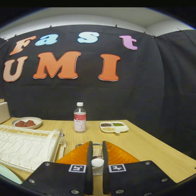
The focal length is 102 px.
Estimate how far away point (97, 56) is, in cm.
70.1
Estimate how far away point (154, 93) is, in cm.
77.6
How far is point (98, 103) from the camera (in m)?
0.744
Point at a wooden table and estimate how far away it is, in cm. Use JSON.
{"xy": [141, 143], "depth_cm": 40.1}
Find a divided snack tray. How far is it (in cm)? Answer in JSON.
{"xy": [114, 127], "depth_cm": 56.4}
